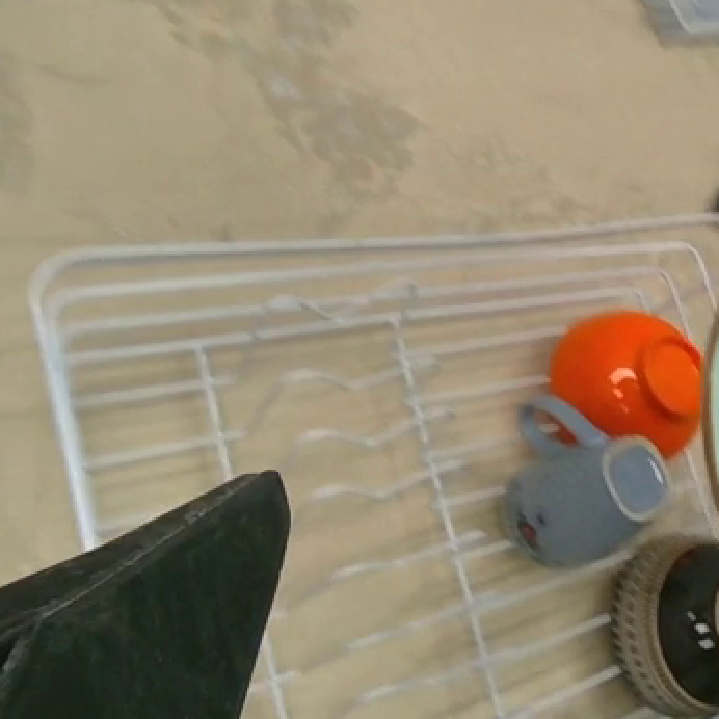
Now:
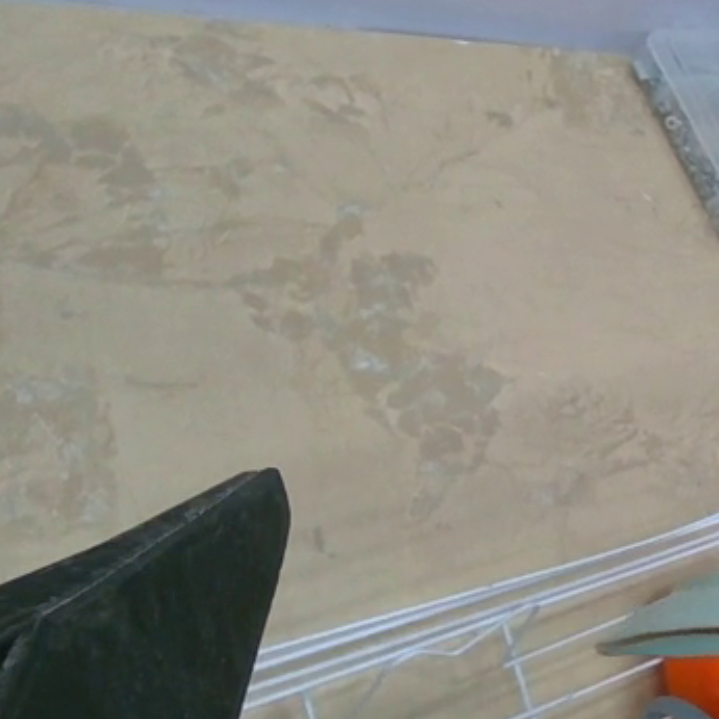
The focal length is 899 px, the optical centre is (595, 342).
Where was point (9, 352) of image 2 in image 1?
out of view
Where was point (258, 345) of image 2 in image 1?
[175, 57]
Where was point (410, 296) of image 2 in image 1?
[330, 36]
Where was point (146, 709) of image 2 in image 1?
on the gripper
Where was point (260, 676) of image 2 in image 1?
[163, 338]
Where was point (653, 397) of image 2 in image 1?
[569, 164]
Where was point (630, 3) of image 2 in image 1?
out of view
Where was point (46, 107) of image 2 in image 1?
out of view
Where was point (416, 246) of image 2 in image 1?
out of view
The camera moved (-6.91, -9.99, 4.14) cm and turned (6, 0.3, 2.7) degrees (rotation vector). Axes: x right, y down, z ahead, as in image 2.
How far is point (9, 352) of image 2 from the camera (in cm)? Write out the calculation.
In image 1: out of view, so can't triangulate
Estimated depth ≈ 41.5 cm
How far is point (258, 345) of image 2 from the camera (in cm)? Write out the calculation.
In image 1: (175, 57)
Lens distortion: small
With the camera's turn undone = (175, 57) rotated by (-6, -0.3, -2.7) degrees = (170, 177)
Parallax in y = 177 - 345 = -168 px
Pixels from centre = 177 - 342 = -165 px
Depth = (focal length × move down - pixels from centre × move ahead) / parallax = (899 × (-9.99) - (-165) × 4.14) / (-168) = (-8981.01 - (-683.1)) / (-168) = -8297.91 / (-168) = 49.4 cm
